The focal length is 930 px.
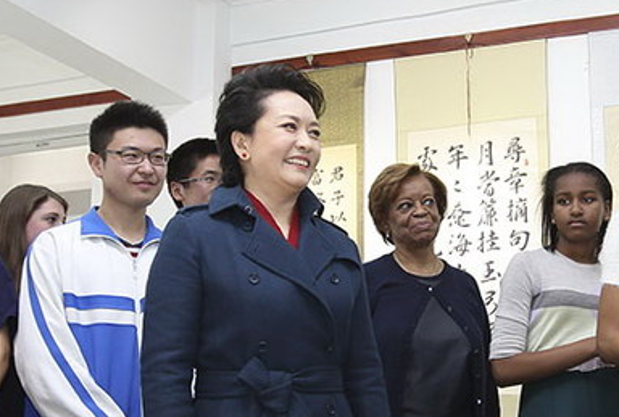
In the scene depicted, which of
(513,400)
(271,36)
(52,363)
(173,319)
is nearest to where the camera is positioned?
(173,319)

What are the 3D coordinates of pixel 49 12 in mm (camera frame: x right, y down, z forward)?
(-1027, -771, 3933)

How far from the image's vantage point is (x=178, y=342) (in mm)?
1575

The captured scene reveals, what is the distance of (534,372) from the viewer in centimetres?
222

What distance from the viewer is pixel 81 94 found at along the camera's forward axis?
5.40 meters

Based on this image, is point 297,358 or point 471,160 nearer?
point 297,358

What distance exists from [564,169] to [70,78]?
12.0ft

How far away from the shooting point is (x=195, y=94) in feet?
15.8

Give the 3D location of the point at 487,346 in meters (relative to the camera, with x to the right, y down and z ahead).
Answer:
(0.48, 0.37, 2.43)

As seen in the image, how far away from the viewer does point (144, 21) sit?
14.8 ft

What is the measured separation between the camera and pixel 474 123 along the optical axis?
4.31 m

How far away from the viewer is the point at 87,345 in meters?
2.08

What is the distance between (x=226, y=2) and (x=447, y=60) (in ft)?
4.04

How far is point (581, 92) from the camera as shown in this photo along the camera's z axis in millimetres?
4134

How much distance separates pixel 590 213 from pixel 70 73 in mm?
3771

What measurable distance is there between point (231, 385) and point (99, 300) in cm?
67

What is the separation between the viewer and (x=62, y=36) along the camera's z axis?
4.02m

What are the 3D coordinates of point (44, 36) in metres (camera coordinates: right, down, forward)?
(-1.07, -0.69, 4.02)

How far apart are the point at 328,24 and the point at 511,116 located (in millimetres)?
1080

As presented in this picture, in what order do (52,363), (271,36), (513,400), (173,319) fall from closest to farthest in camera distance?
(173,319)
(52,363)
(513,400)
(271,36)

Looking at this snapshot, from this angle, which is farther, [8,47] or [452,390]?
[8,47]

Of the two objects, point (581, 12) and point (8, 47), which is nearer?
point (581, 12)

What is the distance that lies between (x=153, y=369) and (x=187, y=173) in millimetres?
1334
